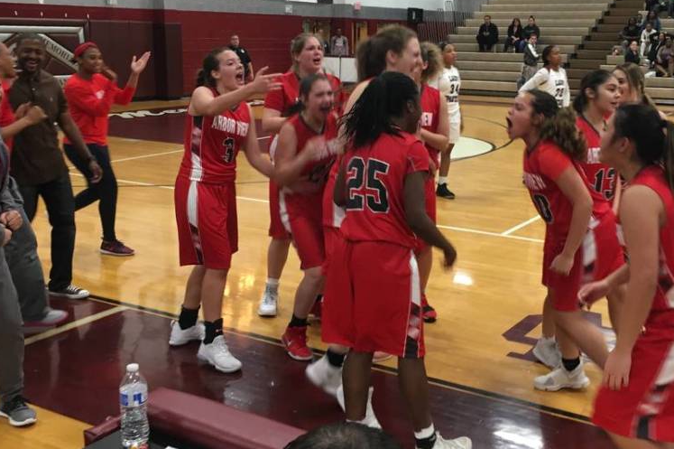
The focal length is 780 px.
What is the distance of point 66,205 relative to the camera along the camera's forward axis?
5.69 m

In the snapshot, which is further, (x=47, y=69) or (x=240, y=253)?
(x=47, y=69)

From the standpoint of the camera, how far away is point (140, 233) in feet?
24.9

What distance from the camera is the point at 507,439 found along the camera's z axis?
372cm

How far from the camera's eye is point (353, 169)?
3.19 m

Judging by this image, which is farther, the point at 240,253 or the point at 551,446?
the point at 240,253

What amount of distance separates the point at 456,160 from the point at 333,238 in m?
8.13

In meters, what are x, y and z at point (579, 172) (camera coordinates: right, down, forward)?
(1.19, -0.26, 3.78)

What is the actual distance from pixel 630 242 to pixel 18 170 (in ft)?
14.1

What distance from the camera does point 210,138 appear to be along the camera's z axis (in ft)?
14.7

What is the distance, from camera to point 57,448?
3.66 metres

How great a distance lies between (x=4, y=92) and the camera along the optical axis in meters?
5.37

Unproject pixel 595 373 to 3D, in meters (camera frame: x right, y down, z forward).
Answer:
(1.50, 0.87, 4.50)

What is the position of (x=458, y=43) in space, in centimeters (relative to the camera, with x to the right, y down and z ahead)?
(405, -599, 2564)

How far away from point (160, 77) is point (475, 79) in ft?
30.8

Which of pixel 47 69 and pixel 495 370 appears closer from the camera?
pixel 495 370

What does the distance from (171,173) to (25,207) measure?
4.99 m

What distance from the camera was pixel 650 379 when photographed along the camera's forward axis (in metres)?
2.60

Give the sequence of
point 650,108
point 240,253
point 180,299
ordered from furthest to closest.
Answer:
point 240,253 > point 180,299 > point 650,108

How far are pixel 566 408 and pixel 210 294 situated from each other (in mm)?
2048

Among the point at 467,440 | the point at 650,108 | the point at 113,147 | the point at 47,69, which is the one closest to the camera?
the point at 650,108

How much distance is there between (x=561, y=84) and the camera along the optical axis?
9.81 metres

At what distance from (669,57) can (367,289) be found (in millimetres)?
19446
